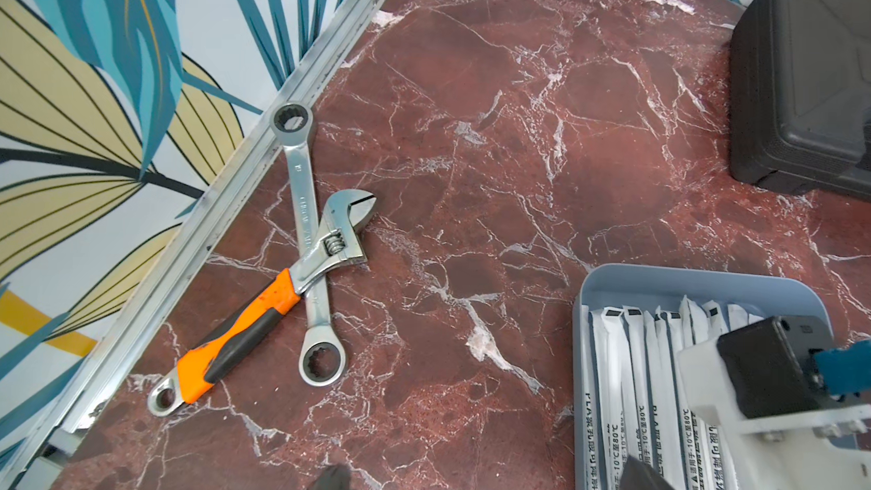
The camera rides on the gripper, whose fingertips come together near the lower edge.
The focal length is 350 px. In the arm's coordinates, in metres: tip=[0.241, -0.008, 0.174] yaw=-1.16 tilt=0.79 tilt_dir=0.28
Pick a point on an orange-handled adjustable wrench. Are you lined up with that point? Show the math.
Orange-handled adjustable wrench: at (243, 337)
Spot straight below the gripper: (456, 430)
Error right in the image ≈ -0.151 m
Error up in the image ≈ 0.058 m
Image right, in the arm's axes = (cos(yaw), sin(yaw)) = (cos(-1.16), sin(-1.16)) = (0.399, -0.917)
Image up, in the arm's axes = (-sin(yaw), cos(yaw)) = (0.917, 0.399)
Move = error right · image right + error up · image up = -0.151 · (0.399, -0.917) + 0.058 · (0.917, 0.399) = (-0.007, 0.162) m
Target = tip + move = (0.241, -0.008) + (-0.007, 0.162) = (0.234, 0.154) m
Distance to move = √((-0.007)² + 0.162²) = 0.162 m
Lined up (within 0.02 m)? 0.162 ≥ 0.02, so no
